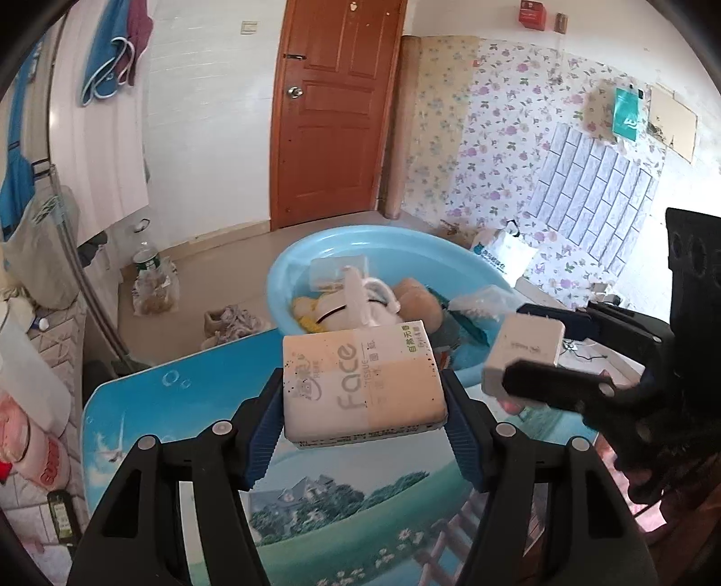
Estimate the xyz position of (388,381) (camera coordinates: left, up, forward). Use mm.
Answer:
(-10, -30, 101)

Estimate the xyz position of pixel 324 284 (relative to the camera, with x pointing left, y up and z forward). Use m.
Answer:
(0.035, 0.017, 0.261)

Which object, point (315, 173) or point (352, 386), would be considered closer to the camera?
point (352, 386)

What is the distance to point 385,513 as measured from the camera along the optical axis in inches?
6.69

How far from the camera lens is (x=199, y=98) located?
89.7 cm

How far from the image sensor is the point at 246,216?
150.7 cm

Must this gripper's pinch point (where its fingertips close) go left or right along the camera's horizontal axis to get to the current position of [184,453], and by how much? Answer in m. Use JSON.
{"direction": "left", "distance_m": 0.053}

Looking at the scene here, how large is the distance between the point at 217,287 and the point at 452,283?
3.837ft

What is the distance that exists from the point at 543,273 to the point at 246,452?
1.707 m

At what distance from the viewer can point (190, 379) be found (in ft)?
0.801

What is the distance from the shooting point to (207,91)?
90.0cm

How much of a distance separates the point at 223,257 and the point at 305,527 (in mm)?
1491

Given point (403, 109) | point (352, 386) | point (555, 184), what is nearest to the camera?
point (352, 386)

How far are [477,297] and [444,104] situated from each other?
180.0 centimetres

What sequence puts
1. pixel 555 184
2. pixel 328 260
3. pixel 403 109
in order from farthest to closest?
pixel 403 109, pixel 555 184, pixel 328 260

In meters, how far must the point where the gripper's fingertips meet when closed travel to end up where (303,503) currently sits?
0.137

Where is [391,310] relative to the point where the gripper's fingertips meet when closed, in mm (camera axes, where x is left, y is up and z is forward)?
(-24, 28, 85)

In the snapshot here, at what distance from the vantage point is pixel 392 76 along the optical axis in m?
1.460

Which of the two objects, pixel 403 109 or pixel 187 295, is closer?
pixel 187 295

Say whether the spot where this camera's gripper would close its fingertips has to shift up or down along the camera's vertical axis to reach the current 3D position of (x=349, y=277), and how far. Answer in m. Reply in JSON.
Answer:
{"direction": "up", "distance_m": 0.052}

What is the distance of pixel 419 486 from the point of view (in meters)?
0.190

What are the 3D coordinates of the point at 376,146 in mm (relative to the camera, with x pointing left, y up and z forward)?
(-105, 1138, 1799)

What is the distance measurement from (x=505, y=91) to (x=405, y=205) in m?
1.152

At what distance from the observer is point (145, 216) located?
3.470 ft

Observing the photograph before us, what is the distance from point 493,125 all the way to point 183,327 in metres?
1.913

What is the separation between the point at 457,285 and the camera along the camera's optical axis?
0.335 meters

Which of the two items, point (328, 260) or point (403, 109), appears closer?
point (328, 260)
